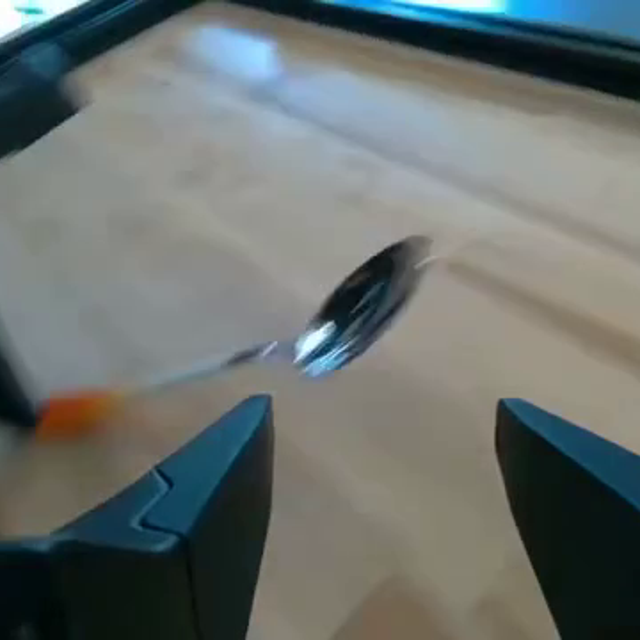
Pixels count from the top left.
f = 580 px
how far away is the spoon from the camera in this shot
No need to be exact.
23 centimetres
